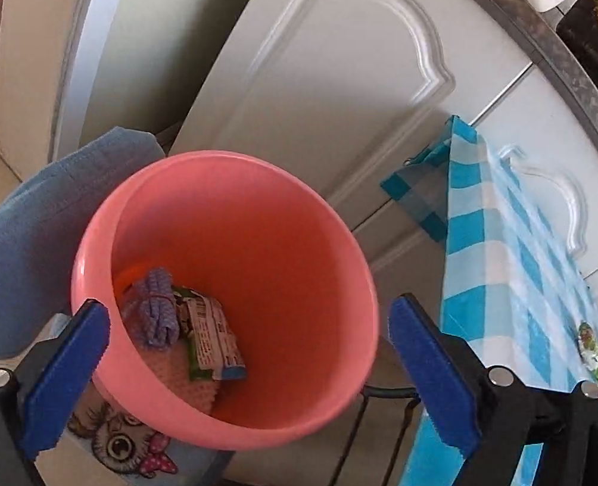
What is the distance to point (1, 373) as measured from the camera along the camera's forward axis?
0.061m

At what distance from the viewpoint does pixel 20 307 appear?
19.6cm

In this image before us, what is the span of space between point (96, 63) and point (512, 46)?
0.586 meters

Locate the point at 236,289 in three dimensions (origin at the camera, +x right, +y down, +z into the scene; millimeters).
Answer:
(-69, 52, 399)

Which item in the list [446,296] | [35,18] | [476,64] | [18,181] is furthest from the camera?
[18,181]

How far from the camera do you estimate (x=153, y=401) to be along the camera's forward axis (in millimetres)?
154

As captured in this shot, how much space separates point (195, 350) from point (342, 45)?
470 mm

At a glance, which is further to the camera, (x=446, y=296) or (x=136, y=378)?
(x=446, y=296)

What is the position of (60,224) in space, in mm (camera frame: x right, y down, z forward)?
(-161, -9, 210)

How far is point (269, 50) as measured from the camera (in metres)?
0.542

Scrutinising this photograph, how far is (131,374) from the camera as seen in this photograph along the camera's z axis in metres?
0.154

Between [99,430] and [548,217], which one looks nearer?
[99,430]

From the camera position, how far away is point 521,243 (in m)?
0.351

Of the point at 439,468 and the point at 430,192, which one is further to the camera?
the point at 430,192

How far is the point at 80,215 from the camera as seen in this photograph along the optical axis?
22.2cm

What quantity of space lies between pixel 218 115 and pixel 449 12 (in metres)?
0.458

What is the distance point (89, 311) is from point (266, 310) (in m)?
0.298

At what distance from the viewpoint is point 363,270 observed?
303 millimetres

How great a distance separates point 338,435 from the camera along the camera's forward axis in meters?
0.799

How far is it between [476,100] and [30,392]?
58.5 centimetres

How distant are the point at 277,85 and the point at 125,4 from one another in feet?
0.937

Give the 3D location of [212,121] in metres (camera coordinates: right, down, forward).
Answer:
(-0.167, -0.237, 0.671)

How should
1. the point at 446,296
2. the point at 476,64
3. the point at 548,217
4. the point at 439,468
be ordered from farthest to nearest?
the point at 548,217 > the point at 476,64 > the point at 446,296 > the point at 439,468
